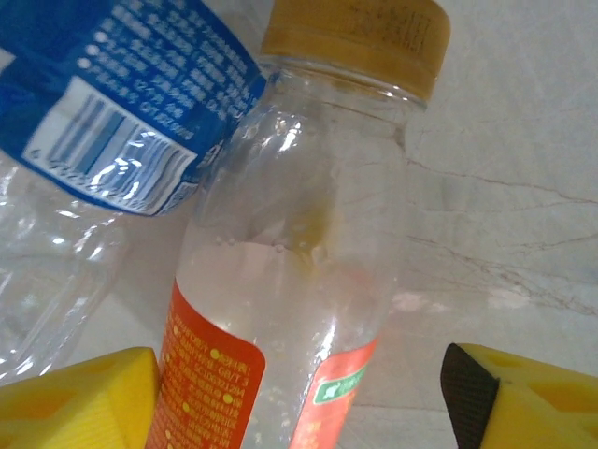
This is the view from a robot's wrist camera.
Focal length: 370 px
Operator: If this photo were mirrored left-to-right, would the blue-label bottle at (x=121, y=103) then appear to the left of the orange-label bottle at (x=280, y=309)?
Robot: no
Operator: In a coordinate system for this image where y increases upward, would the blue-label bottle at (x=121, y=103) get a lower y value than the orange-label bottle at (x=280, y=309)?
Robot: no
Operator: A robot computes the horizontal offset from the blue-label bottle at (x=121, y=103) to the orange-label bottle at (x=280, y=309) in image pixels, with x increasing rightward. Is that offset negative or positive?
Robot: positive
